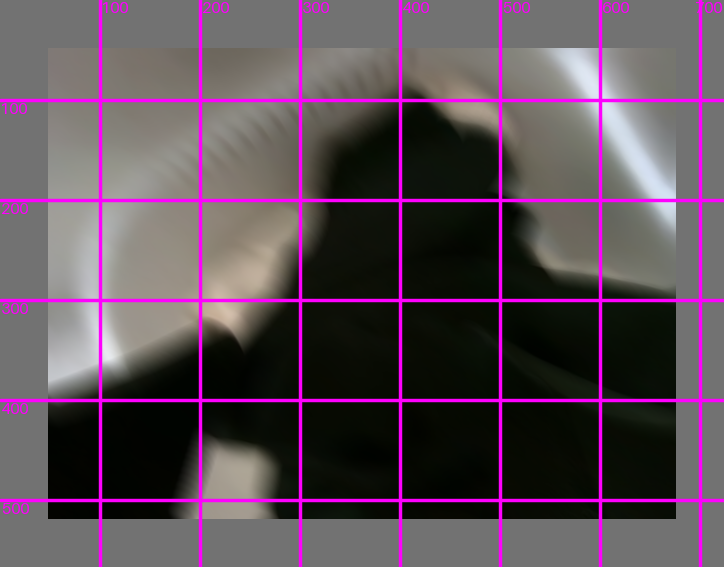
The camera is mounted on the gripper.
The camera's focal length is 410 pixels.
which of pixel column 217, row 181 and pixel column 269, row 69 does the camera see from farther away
Pixel column 217, row 181

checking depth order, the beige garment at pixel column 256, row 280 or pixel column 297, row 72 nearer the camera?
Pixel column 297, row 72

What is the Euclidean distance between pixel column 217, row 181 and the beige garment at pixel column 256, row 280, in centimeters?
8.0 cm

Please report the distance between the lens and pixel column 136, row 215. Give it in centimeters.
28.1 cm

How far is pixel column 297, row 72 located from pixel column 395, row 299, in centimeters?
15.6 cm

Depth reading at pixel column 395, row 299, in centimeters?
17.6 cm

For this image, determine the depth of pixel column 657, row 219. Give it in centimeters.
21.3 cm

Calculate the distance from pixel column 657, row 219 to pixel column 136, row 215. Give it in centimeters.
31.9 cm

